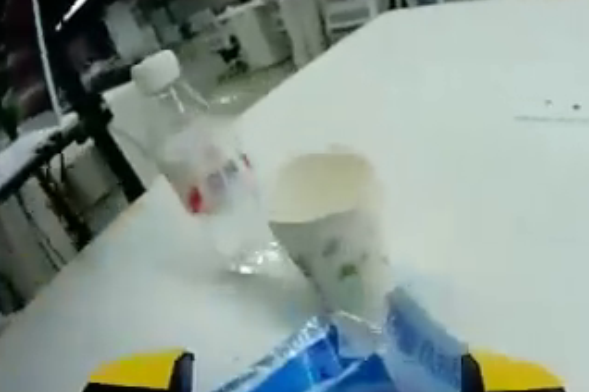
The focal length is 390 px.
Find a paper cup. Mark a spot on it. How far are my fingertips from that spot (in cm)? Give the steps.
Where the fingertips would meet: at (350, 330), depth ≈ 12.8 cm
Paper cup: at (325, 198), depth ≈ 20.9 cm
Ahead = object depth - fingertip depth = 20.9 - 12.8 = 8.1 cm
Right of the fingertips ≈ -0.7 cm
Down from the fingertips ≈ -4.0 cm
Straight-line distance = √(ahead² + right² + down²) = √(8.1² + (-0.7)² + (-4.0)²) = 9.1 cm
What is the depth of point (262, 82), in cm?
367.9
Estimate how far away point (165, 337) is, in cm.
26.8
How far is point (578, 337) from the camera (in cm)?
15.9
